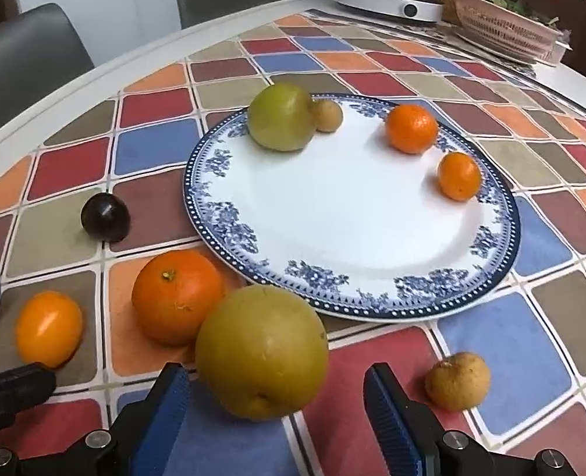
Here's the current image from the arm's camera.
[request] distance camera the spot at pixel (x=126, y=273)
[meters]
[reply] about 0.175 meters
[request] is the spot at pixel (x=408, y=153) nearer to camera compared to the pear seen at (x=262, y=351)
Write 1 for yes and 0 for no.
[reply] 0
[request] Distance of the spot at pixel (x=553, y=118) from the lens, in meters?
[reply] about 0.381 meters
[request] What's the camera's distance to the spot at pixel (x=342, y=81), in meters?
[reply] about 0.354 meters
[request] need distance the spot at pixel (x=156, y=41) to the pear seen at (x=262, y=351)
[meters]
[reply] about 0.533 meters
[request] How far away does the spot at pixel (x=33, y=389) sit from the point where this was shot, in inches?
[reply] about 3.9 inches
